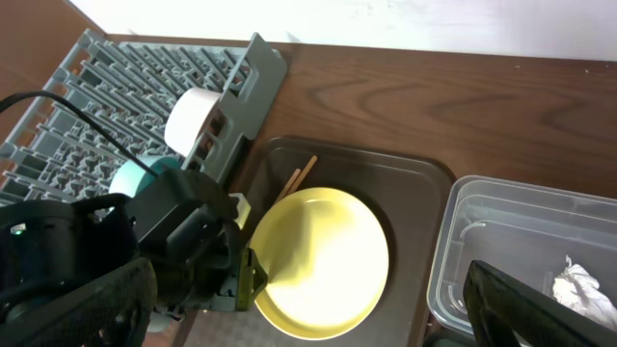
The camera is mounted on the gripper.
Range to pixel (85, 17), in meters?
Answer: 0.817 m
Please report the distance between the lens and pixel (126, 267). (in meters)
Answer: 0.088 m
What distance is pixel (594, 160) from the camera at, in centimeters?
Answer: 34.8 cm
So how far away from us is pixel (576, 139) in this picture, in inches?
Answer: 14.3 in
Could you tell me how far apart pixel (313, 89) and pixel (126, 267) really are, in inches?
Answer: 18.7 in
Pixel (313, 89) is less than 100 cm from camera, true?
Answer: Yes
